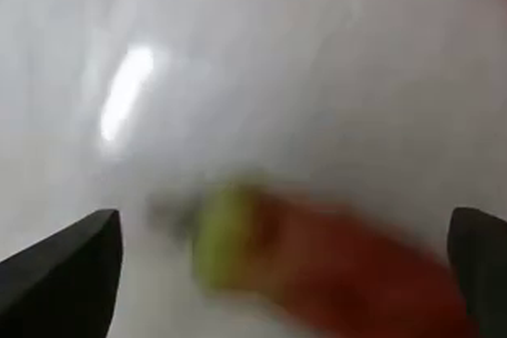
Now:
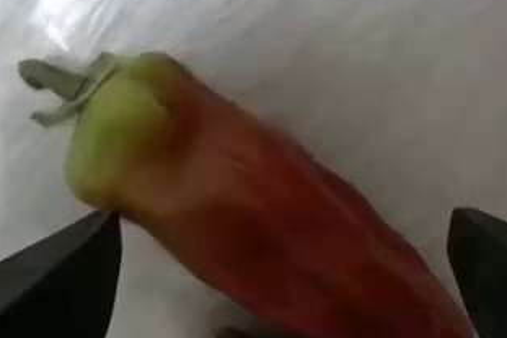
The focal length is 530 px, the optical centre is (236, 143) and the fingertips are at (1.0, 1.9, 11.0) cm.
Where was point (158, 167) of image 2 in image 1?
[259, 256]
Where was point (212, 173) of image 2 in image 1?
[300, 250]
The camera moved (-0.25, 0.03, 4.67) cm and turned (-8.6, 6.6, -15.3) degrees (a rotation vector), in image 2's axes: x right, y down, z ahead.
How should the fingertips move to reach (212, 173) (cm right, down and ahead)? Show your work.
Same point in image 1: (300, 250)
Lens distortion: small
With the camera's turn undone = (300, 250) rotated by (8.6, -6.6, 15.3) degrees = (219, 174)
Parallax in x = 219 − 212 = 7 px, too small to triangulate
Estimated depth ≈ 11.0 cm
Right of the camera = (x − centre x) × depth / focal length = (212 − 236) × 11.0 / 530 = -0.5 cm
Down from the camera = (y − centre y) × depth / focal length = (173 − 143) × 11.0 / 530 = 0.6 cm
From the fingertips = (right, down, depth) − fingertips = (-0.5, 0.6, 11.0) − (1.0, 1.9, 11.0) = (-1.5, -1.3, 0.0) cm
Between the fingers? maybe
